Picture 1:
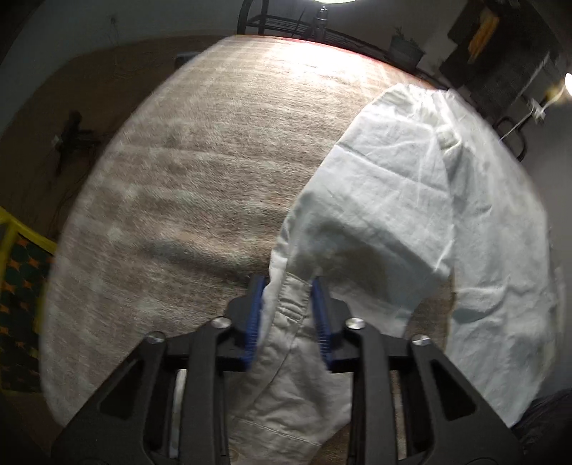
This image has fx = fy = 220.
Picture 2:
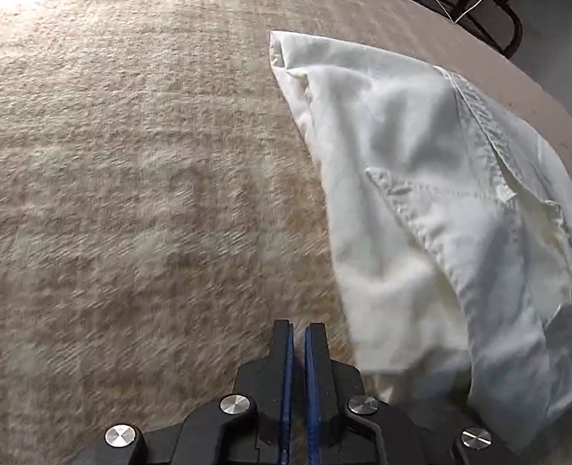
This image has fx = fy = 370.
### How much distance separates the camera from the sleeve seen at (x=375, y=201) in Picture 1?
0.136 meters.

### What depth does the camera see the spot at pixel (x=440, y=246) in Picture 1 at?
That's 0.121 meters.

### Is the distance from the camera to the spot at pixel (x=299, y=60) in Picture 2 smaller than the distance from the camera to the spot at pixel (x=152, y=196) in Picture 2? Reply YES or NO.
NO

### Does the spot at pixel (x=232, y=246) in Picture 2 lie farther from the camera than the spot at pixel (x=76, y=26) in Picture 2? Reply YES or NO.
NO

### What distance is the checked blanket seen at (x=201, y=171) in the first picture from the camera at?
About 0.144 meters.

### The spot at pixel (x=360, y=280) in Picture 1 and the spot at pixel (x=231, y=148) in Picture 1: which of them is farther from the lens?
The spot at pixel (x=231, y=148) in Picture 1 is farther.

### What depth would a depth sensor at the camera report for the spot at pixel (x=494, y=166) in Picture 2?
The depth is 0.176 meters.

